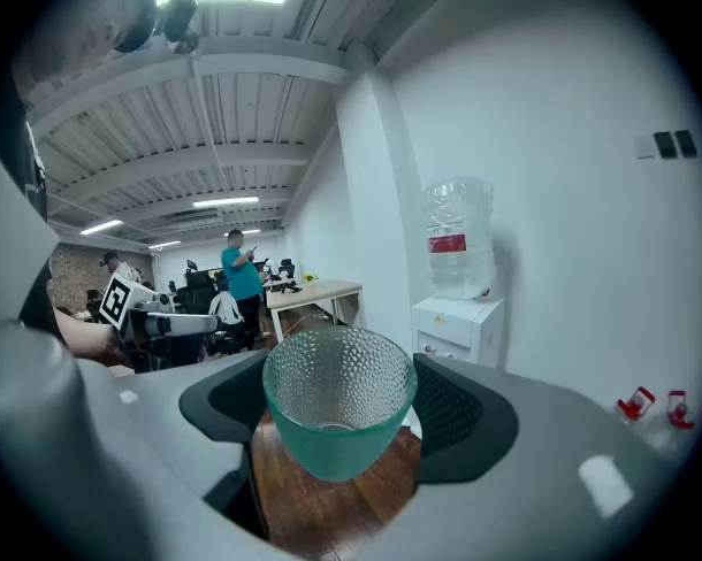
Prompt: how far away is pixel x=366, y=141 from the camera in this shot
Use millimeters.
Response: 1004 millimeters

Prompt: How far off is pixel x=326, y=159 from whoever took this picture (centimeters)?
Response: 204.3 centimeters

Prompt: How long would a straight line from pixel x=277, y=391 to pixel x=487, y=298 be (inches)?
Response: 31.5 inches

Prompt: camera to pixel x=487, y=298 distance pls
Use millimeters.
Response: 610 millimeters

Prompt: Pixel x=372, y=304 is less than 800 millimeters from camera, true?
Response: no

